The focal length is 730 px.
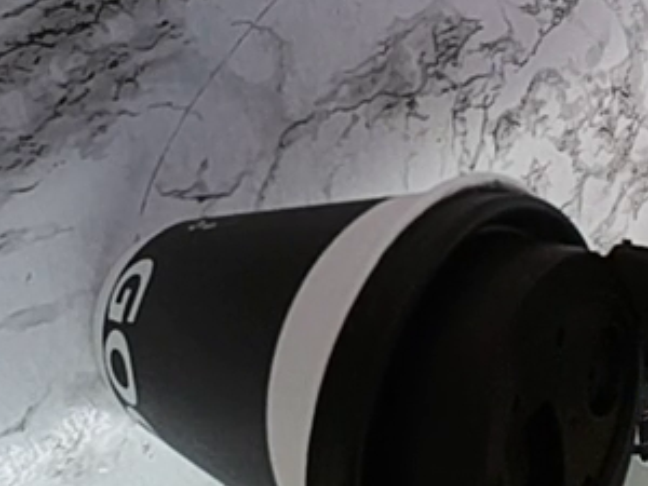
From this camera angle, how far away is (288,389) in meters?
0.116

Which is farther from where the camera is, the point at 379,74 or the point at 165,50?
the point at 379,74

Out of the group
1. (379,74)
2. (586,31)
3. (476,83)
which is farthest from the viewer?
(586,31)

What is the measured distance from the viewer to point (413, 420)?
0.107 metres

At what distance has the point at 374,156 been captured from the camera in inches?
10.85

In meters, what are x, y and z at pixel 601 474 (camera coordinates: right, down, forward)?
(0.057, 0.048, 0.137)

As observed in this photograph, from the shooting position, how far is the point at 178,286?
15.3cm

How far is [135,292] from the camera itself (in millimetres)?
169

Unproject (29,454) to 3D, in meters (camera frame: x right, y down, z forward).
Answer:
(-0.081, 0.059, 0.185)

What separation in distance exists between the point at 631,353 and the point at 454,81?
0.631 ft

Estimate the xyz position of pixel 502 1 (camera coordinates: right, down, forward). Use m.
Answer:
(0.087, -0.117, 0.334)

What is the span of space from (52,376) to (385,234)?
11.6 centimetres

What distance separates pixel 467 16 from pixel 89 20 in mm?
184

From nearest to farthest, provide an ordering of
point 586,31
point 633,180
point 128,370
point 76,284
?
point 128,370 < point 76,284 < point 586,31 < point 633,180

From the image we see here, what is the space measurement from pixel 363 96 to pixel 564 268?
16.4 centimetres

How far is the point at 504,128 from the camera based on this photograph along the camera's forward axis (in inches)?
13.31

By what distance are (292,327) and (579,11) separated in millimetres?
347

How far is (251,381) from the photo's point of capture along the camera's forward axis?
0.124 m

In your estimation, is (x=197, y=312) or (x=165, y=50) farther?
(x=165, y=50)

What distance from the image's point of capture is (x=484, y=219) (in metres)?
0.122

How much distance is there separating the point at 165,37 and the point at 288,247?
105mm

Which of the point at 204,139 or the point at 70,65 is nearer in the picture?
the point at 70,65

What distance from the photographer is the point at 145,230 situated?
209 millimetres
